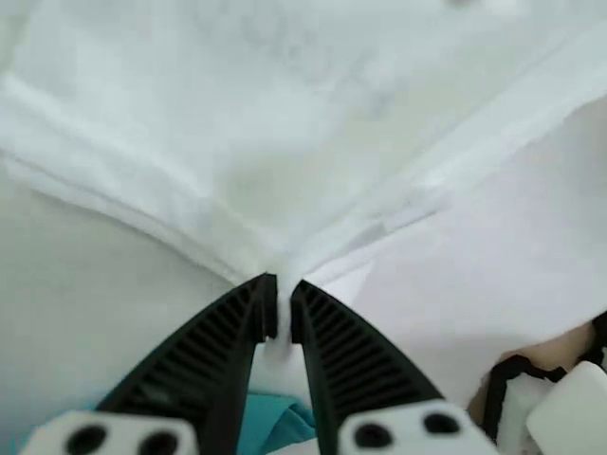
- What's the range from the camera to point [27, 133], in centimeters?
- 13 centimeters
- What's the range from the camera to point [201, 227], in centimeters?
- 15 centimeters
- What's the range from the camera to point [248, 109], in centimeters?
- 14 centimeters
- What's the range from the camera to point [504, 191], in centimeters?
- 16 centimeters
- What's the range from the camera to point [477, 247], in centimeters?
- 17 centimeters
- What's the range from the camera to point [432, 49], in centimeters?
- 14 centimeters
